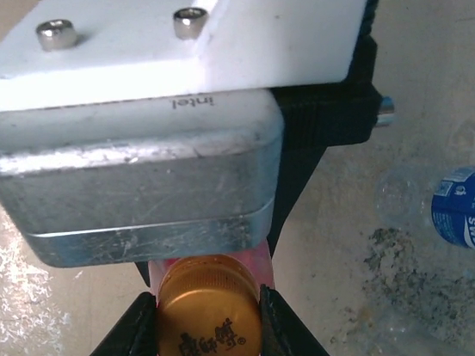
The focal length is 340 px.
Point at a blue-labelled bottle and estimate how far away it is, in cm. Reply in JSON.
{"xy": [457, 207], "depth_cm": 24.3}
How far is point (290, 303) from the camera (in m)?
0.33
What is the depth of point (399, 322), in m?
0.36
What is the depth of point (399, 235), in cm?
34.7
